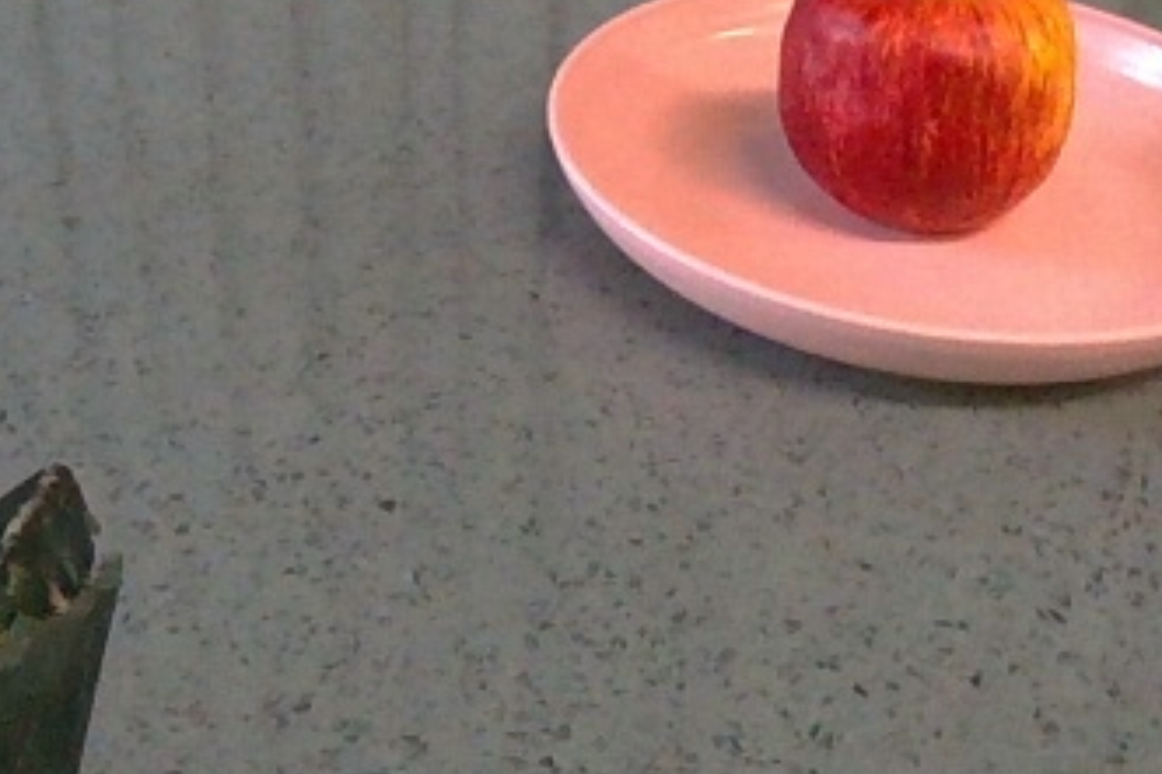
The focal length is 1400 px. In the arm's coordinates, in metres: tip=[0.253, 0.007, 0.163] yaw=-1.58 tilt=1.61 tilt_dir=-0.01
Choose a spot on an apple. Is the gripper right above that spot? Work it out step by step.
Apple: pixel (922, 82)
Going straight down, the gripper lands: below the image
Offset right in the image: about 0.081 m
Offset up in the image: about 0.209 m
Image right, in the arm's axes = (cos(yaw), sin(yaw)) = (cos(-1.58), sin(-1.58)) = (-0.009, -1.000)
Image up, in the arm's axes = (-sin(yaw), cos(yaw)) = (1.000, -0.009)
Move = offset right * image right + offset up * image up = 0.081 * (-0.009, -1.000) + 0.209 * (1.000, -0.009) = (0.208, -0.083) m
New position = tip + move = (0.253, 0.007) + (0.208, -0.083) = (0.461, -0.076) m
Distance to move = sqrt(0.208^2 + (-0.083)^2) = 0.224 m
Lined up (within 0.02 m)? 0.224 >= 0.02, so no
